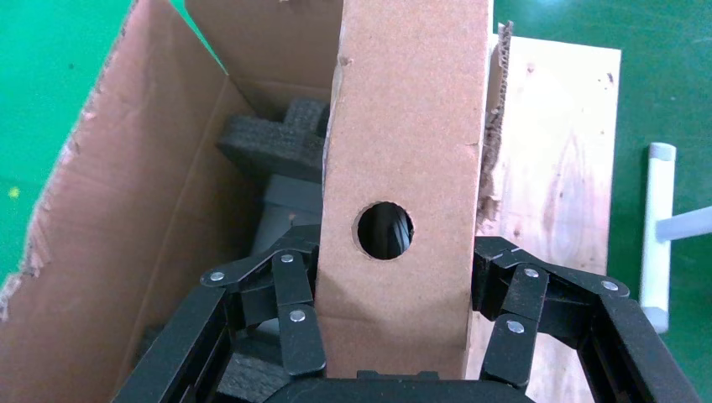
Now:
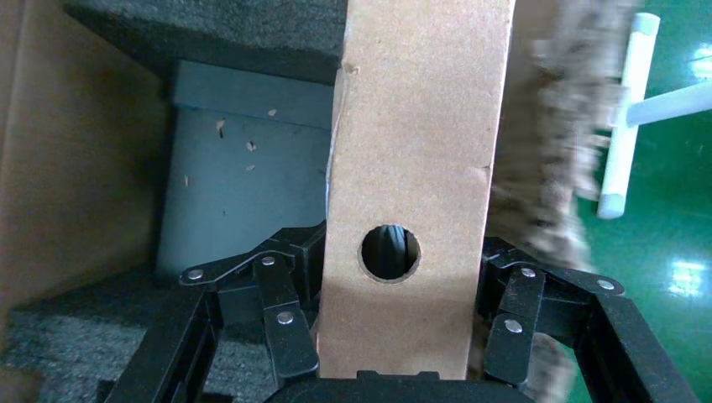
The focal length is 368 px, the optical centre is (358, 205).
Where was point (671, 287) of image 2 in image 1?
out of view
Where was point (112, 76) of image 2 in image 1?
[229, 182]
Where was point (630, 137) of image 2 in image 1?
[663, 251]
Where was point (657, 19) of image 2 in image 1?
[674, 149]
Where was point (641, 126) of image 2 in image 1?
[673, 241]
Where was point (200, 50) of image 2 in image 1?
[287, 169]
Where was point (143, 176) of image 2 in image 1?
[232, 250]
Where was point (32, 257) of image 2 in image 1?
[164, 293]
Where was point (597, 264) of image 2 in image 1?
hidden
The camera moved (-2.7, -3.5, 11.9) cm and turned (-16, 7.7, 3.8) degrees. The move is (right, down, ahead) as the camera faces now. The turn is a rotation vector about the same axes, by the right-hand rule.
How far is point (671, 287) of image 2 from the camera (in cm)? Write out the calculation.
Match in image 1: out of view, so can't triangulate
Depth by eye ≈ 99.0 cm
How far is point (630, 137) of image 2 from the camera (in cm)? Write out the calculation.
Match in image 1: (663, 251)
Lens distortion: small
Corrected for the turn = (663, 251) rotated by (16, -7.7, -3.8) degrees = (589, 131)
Disparity in x = 589 - 630 = -41 px
Pixels from centre = 589 - 358 = 231 px
Depth = (focal length · move right - pixels from centre · move ahead) / disparity = (368 · (-2.7) - 231 · 11.9) / (-41) = (-993.6 - 2748.9) / (-41) = -3742.5 / (-41) = 91.3 cm
